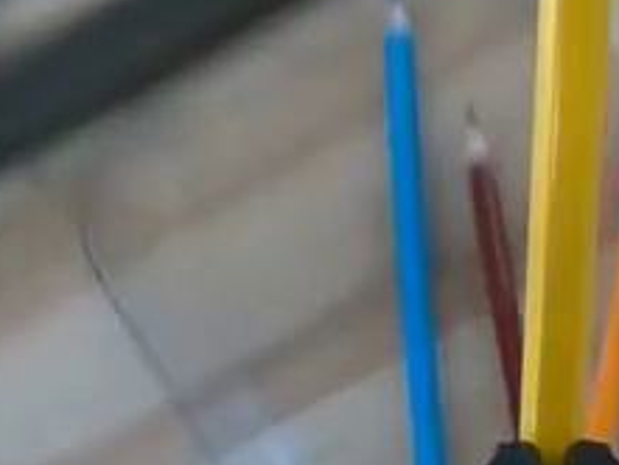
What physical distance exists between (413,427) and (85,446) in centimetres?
8.8

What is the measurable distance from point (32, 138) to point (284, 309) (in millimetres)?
78

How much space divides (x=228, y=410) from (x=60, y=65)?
0.097 m

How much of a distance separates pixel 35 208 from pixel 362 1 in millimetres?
103

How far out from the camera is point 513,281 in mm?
230

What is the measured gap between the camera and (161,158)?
256 millimetres

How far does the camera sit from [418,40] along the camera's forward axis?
0.803 ft

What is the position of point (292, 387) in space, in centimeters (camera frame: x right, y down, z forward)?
(-0.4, 4.1, 24.0)

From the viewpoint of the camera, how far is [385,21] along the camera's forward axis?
0.247 metres

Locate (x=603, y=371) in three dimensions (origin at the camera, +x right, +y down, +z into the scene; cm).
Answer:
(7.3, 3.4, 21.6)

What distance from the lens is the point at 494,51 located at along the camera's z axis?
24.1 cm

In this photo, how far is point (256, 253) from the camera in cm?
24.7

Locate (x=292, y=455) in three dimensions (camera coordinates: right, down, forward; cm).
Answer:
(-0.4, 5.8, 23.8)

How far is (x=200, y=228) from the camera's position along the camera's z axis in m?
0.251

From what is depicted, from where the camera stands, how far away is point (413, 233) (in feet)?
0.766

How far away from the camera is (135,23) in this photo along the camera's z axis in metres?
0.248

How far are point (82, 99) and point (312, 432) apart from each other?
0.104 m
